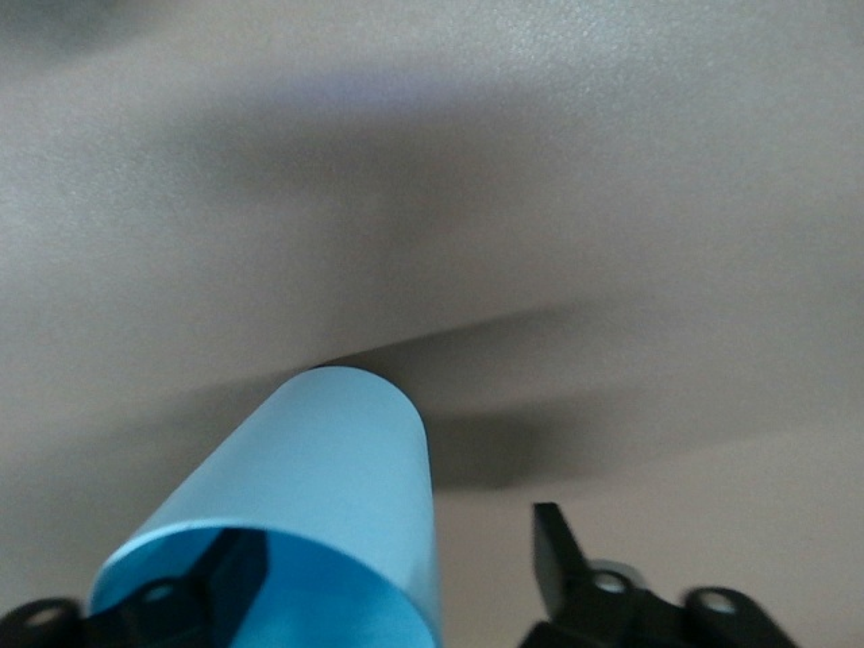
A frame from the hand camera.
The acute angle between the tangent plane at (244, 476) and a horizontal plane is 88°.
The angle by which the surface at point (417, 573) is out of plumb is 3°.
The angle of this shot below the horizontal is 67°.
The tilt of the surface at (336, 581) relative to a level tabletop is 70°.
